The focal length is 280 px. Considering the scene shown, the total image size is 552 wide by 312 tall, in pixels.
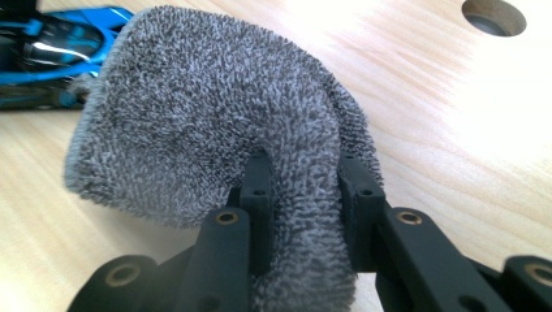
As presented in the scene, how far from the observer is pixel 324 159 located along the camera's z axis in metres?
0.087

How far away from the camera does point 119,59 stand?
0.095m

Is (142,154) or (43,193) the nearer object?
(142,154)

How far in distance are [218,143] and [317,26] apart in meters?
0.153

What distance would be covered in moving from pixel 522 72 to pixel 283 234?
8.80 inches

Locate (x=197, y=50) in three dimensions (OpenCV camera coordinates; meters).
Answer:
(-0.029, -0.039, 0.105)

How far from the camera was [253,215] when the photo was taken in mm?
73

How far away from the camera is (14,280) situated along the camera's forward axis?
0.420 feet

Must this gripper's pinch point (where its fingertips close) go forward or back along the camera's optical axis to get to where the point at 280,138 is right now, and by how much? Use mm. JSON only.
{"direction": "back", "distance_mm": 19}

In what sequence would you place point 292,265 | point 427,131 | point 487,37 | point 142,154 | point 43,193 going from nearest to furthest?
point 292,265, point 142,154, point 43,193, point 427,131, point 487,37

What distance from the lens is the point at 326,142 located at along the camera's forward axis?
9.0 cm

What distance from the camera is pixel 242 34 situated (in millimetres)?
112

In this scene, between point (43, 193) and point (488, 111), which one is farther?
point (488, 111)

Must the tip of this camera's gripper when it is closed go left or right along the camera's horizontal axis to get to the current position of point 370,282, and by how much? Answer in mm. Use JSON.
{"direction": "right", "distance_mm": 30}

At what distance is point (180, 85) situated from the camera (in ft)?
0.329

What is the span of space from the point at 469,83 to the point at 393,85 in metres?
0.053

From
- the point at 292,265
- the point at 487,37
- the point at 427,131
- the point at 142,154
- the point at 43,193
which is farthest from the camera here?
the point at 487,37

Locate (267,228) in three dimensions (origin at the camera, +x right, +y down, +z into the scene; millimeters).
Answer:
(-2, 19, 73)

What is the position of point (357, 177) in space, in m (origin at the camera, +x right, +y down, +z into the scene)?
(0.024, 0.007, 0.084)

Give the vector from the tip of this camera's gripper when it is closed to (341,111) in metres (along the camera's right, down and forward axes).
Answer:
(0.019, -0.025, 0.008)

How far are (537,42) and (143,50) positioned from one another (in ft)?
0.894

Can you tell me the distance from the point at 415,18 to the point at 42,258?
0.929 feet

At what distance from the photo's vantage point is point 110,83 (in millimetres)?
95

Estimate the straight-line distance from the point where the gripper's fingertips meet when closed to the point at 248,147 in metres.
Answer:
0.024

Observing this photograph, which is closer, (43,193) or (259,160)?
(259,160)

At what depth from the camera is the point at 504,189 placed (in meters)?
0.157

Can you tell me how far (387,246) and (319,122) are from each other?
1.67 inches
